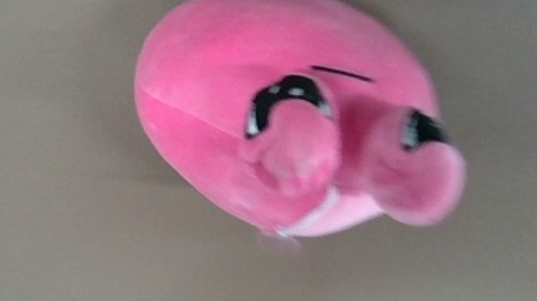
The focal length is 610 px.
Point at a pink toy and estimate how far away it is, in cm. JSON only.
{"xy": [280, 97], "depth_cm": 27.4}
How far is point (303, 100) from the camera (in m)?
0.267
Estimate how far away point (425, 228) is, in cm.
50.9
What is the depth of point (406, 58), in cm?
34.7
